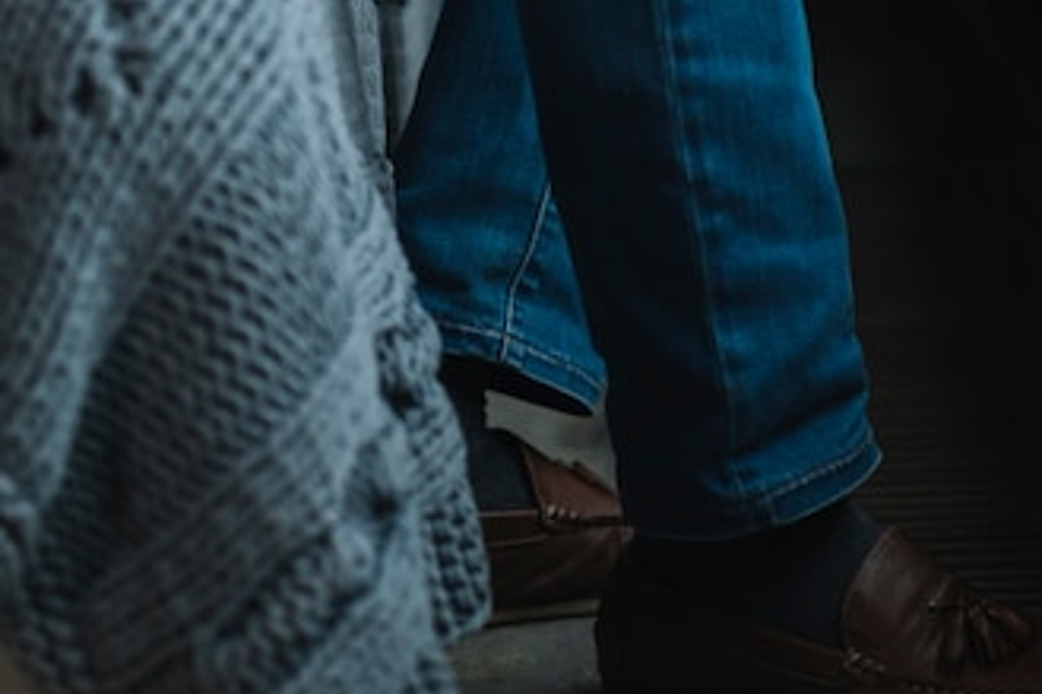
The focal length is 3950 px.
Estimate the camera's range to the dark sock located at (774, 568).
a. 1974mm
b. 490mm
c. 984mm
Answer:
a.
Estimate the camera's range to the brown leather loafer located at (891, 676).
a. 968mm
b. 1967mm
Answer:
b.
